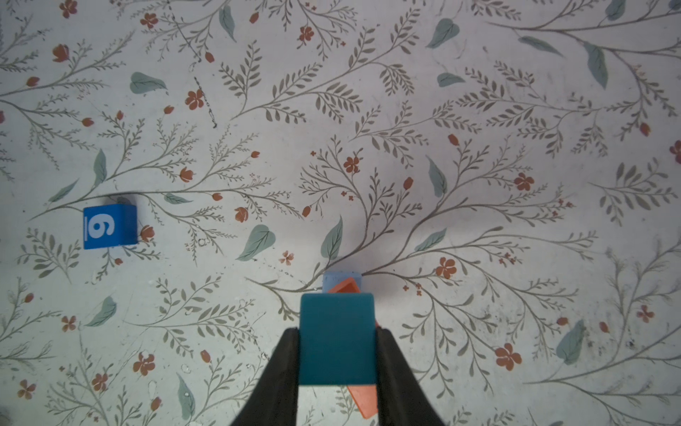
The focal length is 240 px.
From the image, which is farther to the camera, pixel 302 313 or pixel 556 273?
pixel 556 273

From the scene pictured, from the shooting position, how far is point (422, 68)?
0.200m

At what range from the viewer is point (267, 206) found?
193 millimetres

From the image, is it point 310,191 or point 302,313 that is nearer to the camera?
point 302,313

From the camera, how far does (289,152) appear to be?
7.72 inches

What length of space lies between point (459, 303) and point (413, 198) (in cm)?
8.3

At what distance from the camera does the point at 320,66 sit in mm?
202

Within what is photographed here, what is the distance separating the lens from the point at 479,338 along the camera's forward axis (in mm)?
181

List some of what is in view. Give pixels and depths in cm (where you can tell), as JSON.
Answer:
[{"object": "teal block", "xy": [337, 332], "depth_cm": 8.8}, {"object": "orange block", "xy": [363, 400]}]

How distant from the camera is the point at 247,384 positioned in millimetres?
181

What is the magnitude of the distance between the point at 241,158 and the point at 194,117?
0.053 meters

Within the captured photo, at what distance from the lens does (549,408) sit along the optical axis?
0.176 m

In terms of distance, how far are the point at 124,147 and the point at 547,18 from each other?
1.223 feet

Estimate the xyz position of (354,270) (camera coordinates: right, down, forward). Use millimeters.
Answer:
(13, 46, 187)

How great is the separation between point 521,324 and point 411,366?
0.090m

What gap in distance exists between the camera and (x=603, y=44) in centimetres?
20.0

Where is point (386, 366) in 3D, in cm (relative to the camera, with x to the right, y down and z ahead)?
(1.5, 4.6, 7.3)
